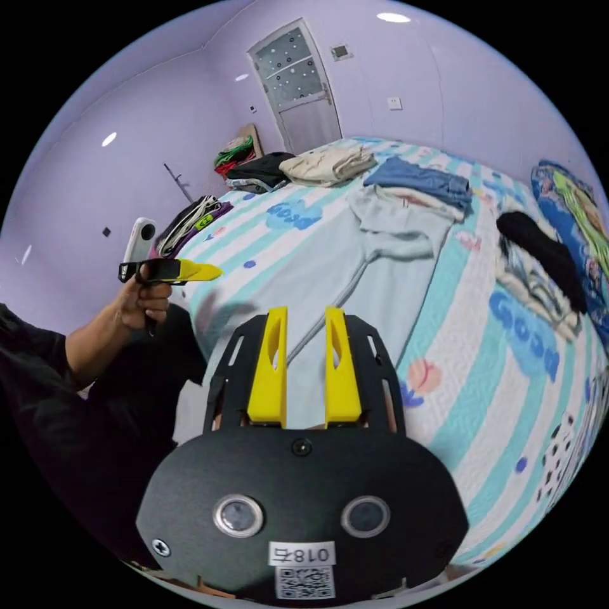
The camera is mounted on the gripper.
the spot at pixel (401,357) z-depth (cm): 24
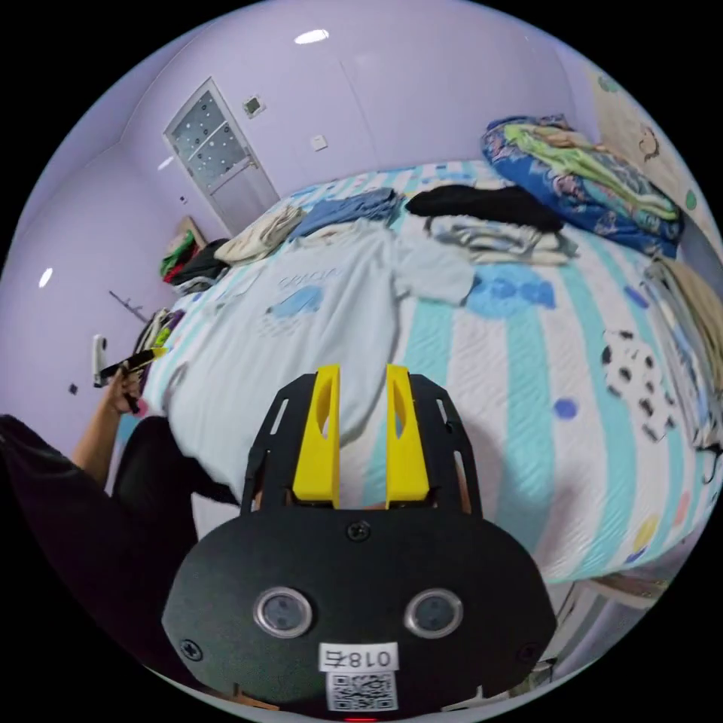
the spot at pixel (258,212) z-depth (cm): 154
